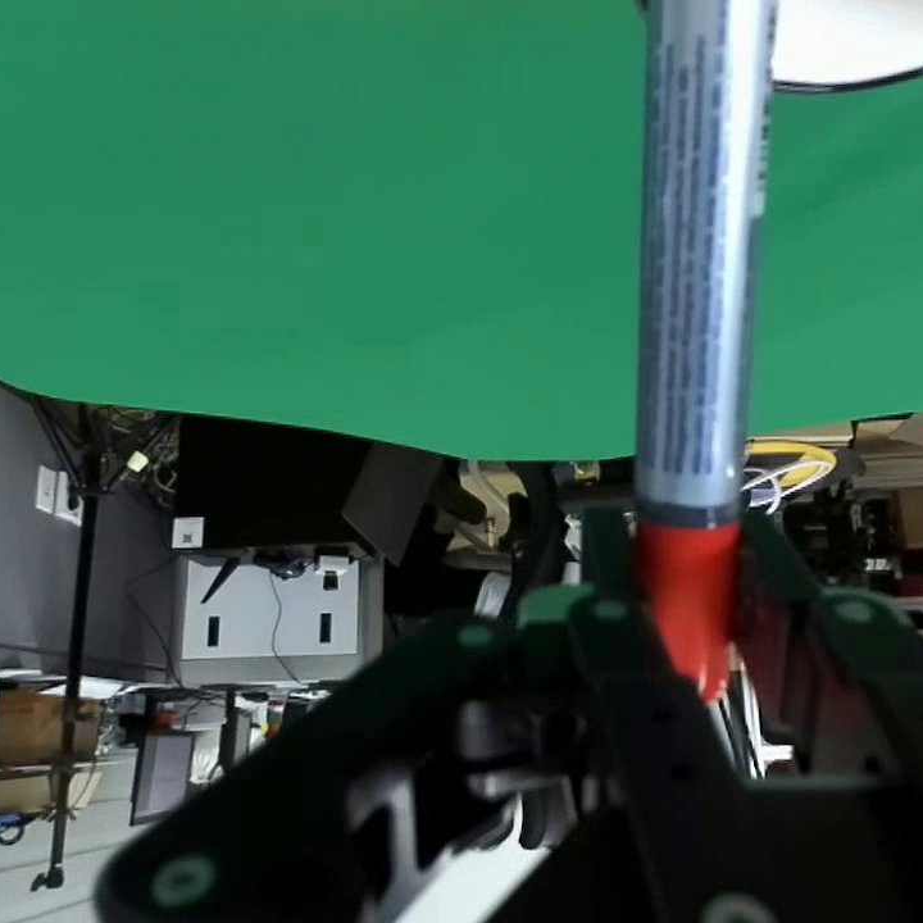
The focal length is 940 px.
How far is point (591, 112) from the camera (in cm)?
33.7
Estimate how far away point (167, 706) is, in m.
3.44
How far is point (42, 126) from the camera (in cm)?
33.9
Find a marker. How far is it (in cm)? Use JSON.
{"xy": [709, 46], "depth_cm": 12.5}
